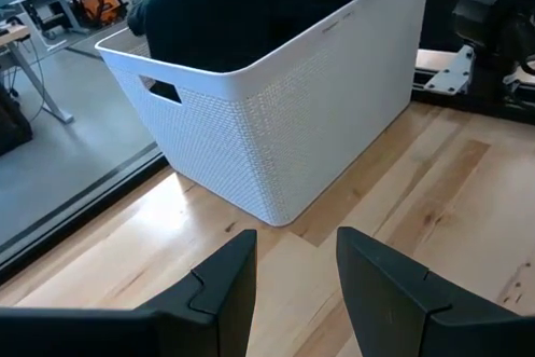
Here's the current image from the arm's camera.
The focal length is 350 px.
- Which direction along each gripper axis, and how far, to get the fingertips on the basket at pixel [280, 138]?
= right 0.4 in, down 1.0 in, forward 10.5 in
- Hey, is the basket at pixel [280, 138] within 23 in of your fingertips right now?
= yes
